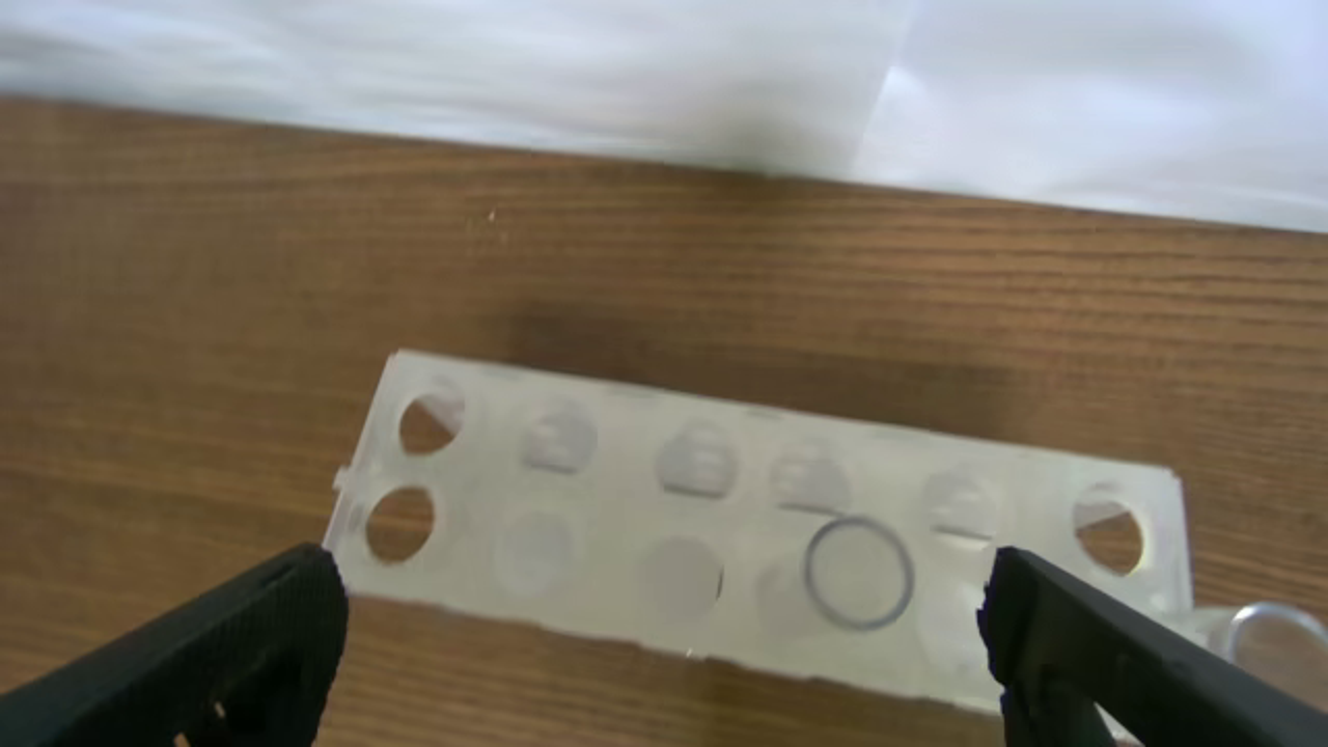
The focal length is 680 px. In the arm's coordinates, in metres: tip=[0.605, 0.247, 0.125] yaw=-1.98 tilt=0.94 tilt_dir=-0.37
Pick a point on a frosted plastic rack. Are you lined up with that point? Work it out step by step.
Frosted plastic rack: at (625, 509)
Spot straight below the gripper: (672, 625)
Gap right in the image ≈ -0.010 m
Gap up in the image ≈ 0.024 m
Image right, in the arm's axes = (cos(yaw), sin(yaw)) = (cos(-1.98), sin(-1.98)) = (-0.398, -0.917)
Image up, in the arm's axes = (-sin(yaw), cos(yaw)) = (0.917, -0.398)
Move = gap right × image right + gap up × image up = -0.010 × (-0.398, -0.917) + 0.024 × (0.917, -0.398) = (0.026, 0.000) m
New position = tip + move = (0.605, 0.247) + (0.026, 0.000) = (0.631, 0.247) m
Distance to move = √(0.026² + 0.000²) = 0.026 m
Lined up (within 0.02 m)? 0.026 ≥ 0.02, so no
